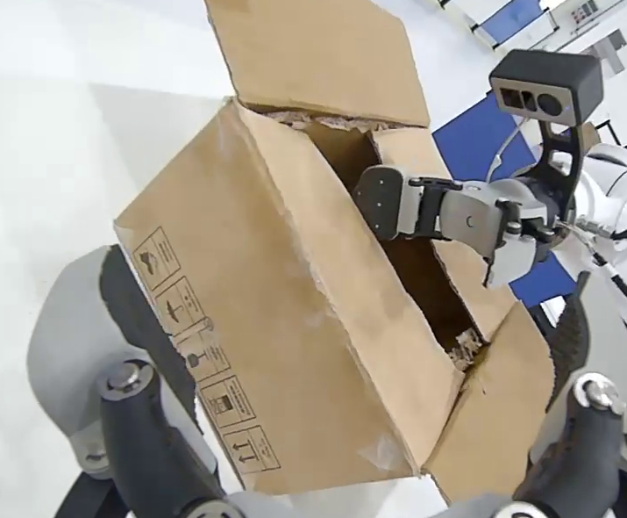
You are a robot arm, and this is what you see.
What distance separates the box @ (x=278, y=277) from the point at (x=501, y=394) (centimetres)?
20.6 centimeters
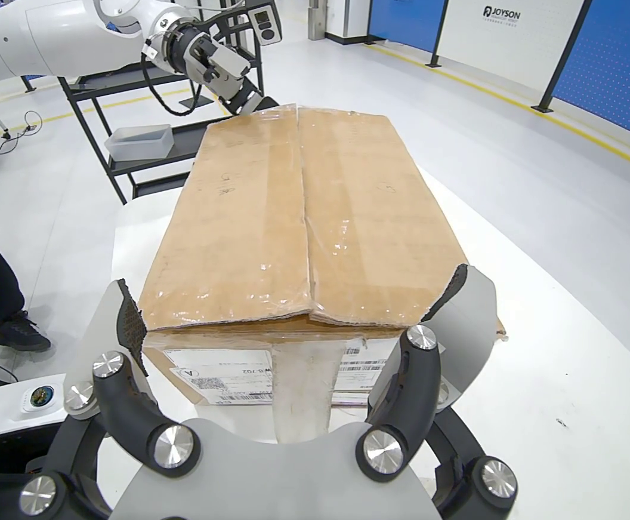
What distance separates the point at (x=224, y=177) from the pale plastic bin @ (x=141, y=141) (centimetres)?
125.8 centimeters
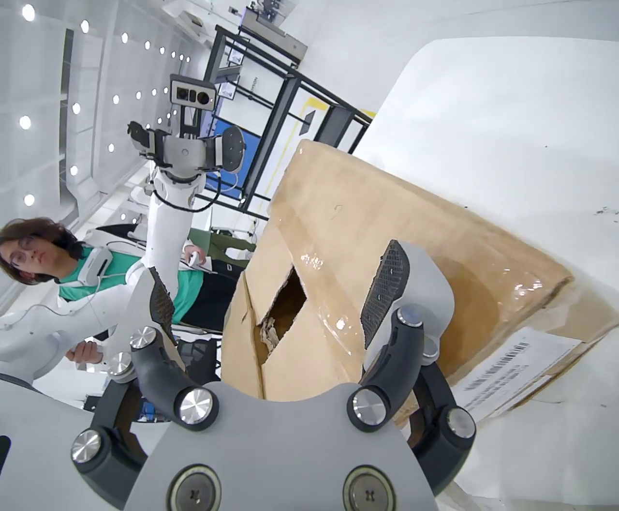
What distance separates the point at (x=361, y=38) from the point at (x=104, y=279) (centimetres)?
270.5 centimeters
